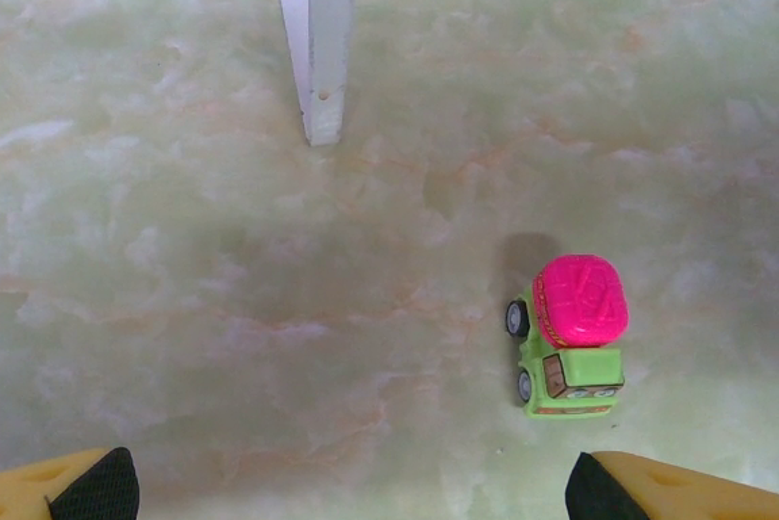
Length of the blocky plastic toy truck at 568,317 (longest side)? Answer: Around 5.3 cm
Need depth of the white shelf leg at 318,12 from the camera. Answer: Around 13.7 cm
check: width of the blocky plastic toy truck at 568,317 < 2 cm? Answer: No
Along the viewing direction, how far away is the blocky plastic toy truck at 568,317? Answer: Around 16.2 cm
